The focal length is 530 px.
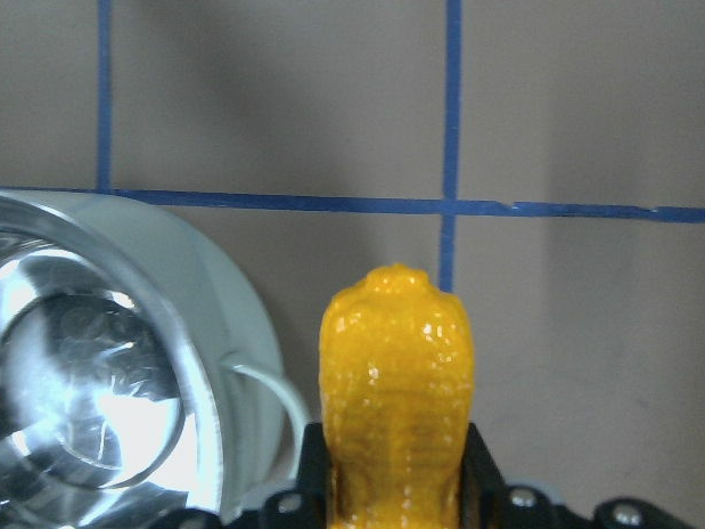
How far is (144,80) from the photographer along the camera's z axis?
36.0 cm

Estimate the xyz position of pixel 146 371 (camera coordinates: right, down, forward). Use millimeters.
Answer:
(-127, 66, 326)

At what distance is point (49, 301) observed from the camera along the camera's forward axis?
0.327 meters

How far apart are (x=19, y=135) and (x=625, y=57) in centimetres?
41.2

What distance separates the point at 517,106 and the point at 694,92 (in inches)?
4.24

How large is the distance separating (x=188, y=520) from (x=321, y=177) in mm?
271

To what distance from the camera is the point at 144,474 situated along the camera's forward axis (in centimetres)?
33.0

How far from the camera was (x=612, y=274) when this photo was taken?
335mm

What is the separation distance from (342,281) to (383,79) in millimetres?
136

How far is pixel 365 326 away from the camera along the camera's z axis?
13.9cm

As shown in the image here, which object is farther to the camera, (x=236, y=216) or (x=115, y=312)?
(x=236, y=216)

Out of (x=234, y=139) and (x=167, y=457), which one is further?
(x=234, y=139)

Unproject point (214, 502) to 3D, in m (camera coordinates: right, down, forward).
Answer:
(-0.061, 0.106, 0.236)

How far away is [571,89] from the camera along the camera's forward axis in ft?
1.088

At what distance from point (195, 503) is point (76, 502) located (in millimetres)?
145

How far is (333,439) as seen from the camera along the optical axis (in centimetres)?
14.1

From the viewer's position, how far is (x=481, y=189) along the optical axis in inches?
13.46

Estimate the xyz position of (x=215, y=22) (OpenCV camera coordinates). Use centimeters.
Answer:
(-9.2, -16.3, 35.2)

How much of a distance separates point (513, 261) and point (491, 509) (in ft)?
0.800

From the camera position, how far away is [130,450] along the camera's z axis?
0.331 metres
